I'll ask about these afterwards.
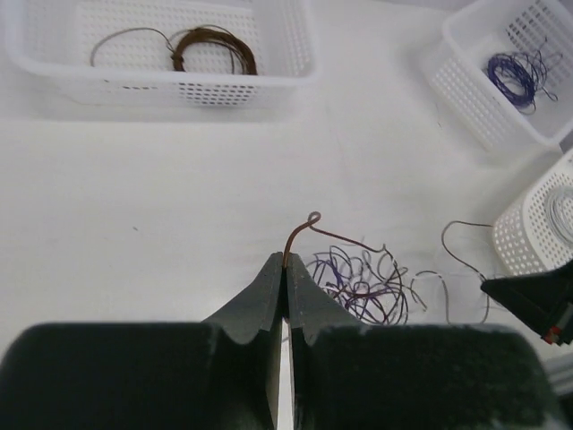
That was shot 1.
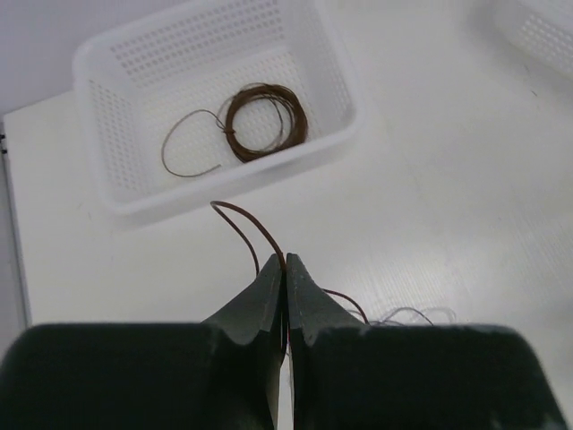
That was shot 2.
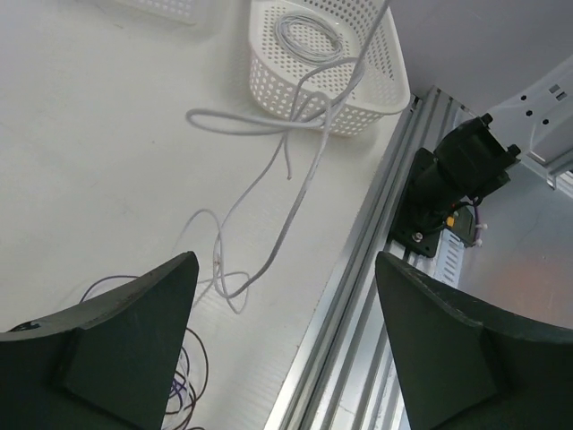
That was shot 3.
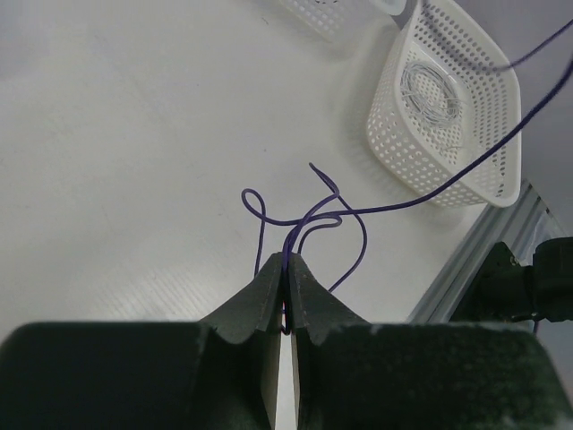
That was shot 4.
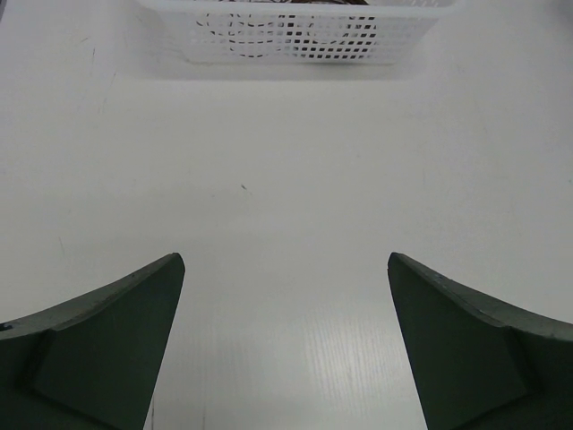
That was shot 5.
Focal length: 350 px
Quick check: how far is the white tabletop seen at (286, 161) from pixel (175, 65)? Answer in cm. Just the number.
19.1
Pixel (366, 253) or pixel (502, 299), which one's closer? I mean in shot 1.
pixel (502, 299)
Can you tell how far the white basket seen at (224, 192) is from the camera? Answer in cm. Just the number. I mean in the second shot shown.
52.4
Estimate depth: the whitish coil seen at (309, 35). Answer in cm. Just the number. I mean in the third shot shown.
62.5
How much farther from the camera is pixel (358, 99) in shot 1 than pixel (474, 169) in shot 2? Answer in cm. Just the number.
9.7
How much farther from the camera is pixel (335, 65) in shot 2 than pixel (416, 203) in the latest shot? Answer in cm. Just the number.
6.5
